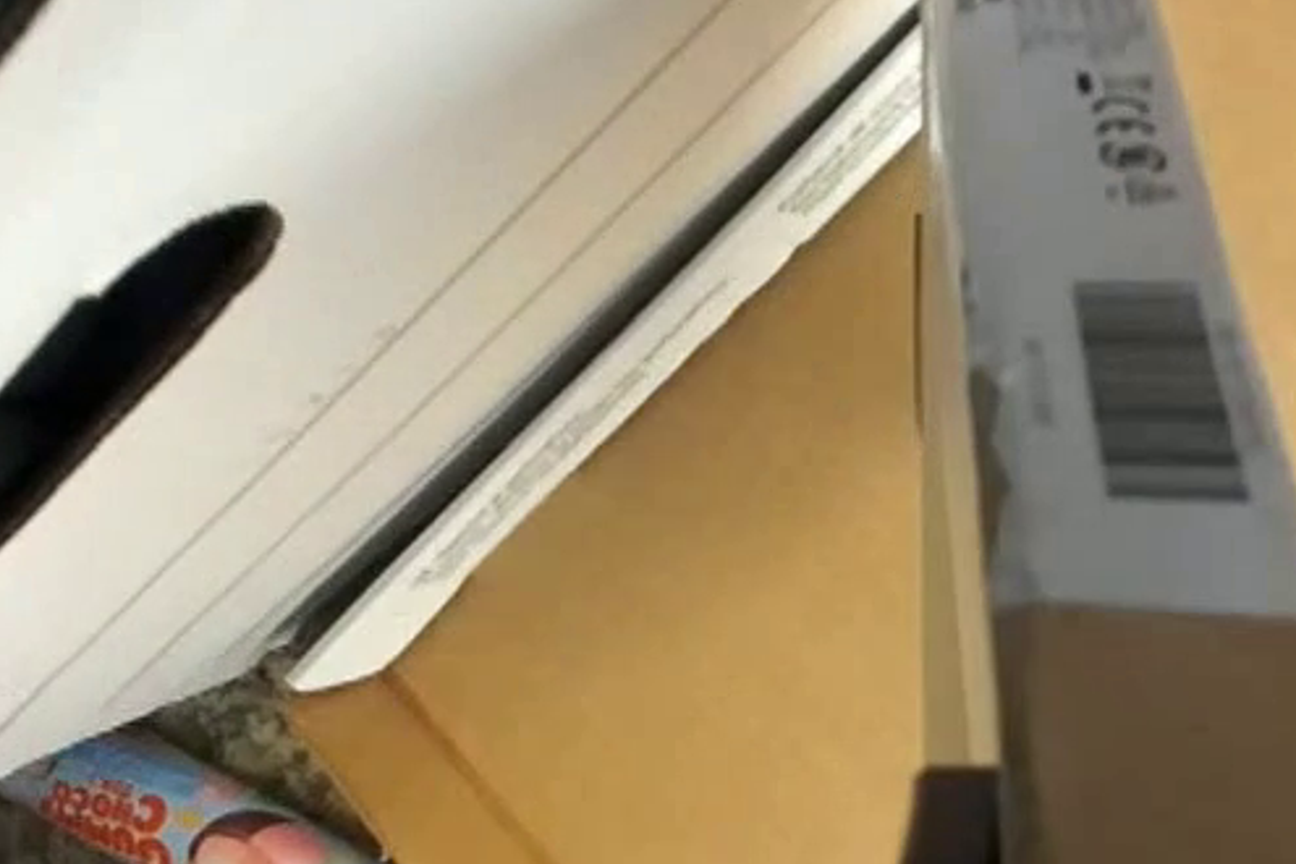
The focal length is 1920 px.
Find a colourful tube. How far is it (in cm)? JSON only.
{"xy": [124, 792], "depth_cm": 50.9}
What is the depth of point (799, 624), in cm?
45.7
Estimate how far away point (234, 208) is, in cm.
27.0
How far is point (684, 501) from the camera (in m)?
0.462
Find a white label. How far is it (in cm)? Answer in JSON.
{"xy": [1148, 511], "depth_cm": 16.2}
